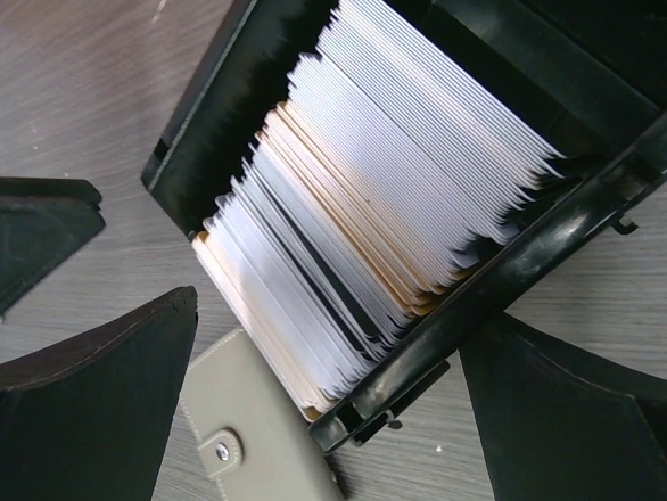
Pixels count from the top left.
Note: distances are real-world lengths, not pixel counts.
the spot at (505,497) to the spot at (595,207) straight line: 2.8 inches
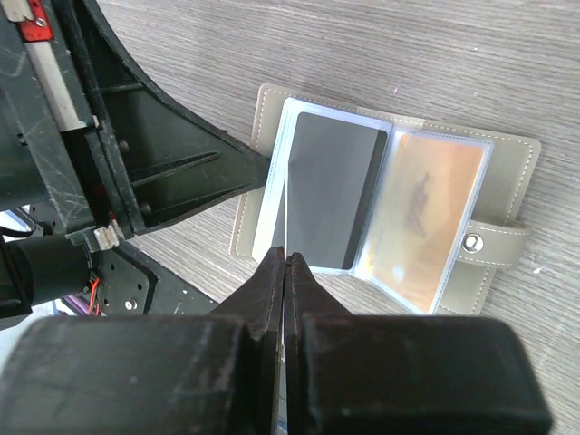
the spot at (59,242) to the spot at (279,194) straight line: 10.0 inches
